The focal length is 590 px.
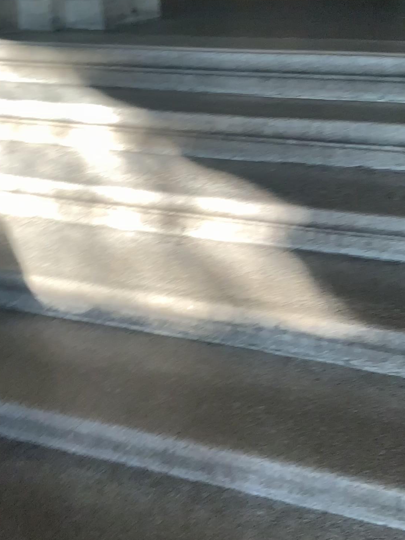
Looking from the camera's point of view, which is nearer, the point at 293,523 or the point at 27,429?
the point at 293,523

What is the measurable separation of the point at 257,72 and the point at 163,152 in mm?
484

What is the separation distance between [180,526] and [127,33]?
2032 mm

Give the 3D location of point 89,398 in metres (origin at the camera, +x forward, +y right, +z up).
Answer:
(1.28, -0.24, -0.28)

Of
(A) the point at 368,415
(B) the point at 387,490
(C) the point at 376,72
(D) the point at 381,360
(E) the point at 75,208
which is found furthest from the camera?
(C) the point at 376,72

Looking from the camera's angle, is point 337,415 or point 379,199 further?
point 379,199

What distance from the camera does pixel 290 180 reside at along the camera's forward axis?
1.63m

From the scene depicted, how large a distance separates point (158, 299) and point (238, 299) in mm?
196

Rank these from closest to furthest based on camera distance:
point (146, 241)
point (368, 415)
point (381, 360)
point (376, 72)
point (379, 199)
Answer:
point (368, 415) → point (381, 360) → point (379, 199) → point (146, 241) → point (376, 72)

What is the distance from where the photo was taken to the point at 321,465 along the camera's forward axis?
112cm

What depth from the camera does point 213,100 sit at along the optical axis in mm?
1900

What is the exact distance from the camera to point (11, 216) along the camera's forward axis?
1.80 m

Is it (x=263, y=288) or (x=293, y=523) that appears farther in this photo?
(x=263, y=288)

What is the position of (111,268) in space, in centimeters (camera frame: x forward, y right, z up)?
(152, -24, 0)

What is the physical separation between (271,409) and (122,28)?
7.20ft

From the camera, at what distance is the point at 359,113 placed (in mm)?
1807

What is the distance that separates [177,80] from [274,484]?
1478mm

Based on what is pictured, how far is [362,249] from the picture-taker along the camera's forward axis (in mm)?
1552

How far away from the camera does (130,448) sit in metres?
1.27

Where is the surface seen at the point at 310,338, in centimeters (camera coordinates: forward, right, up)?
(140, 25, -16)

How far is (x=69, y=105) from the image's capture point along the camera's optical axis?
6.52 ft

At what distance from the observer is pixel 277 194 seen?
1.56m

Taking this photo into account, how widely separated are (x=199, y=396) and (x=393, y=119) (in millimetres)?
1059
